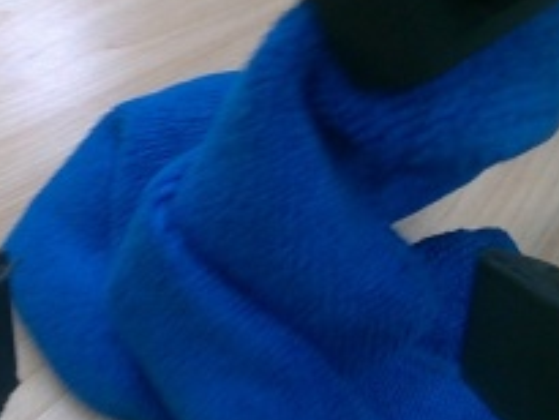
Say the depth of the blue cloth at (x=306, y=276). Tell me briefly. Close to 0.112 meters.
Judging from the image, how far is the blue cloth at (x=306, y=276) from the spot at pixel (x=369, y=154)? Tell me briefly. I'd say 0.026 meters.
Range to the spot at pixel (x=88, y=75)? Tell me briefly. It's roughly 0.237 meters from the lens.
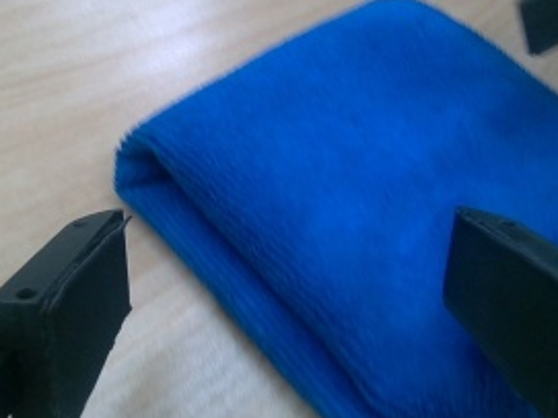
Say the depth of the spot at pixel (x=421, y=316). Tell me briefly. Close to 0.121 meters.
Judging from the image, how far is the spot at pixel (x=262, y=314) from the cloth at (x=381, y=188)? Tell me briefly. I'd say 0.055 meters.
Range to the cloth at (x=381, y=188)? Tell me briefly. It's roughly 0.145 meters from the lens.
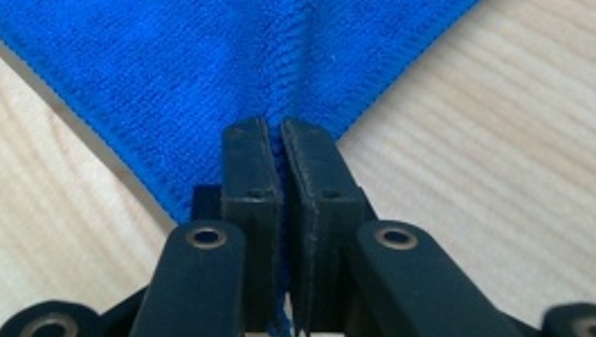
Say the depth of the spot at pixel (x=160, y=95). Tell me briefly. Close to 0.119 meters.
Judging from the image, how far is the spot at pixel (x=178, y=5) from the spot at pixel (x=160, y=95)? Tell me briefly. I'd say 0.034 meters.
Range to the spot at pixel (x=545, y=61)? Tell me briefly. It's roughly 0.147 meters from the lens.
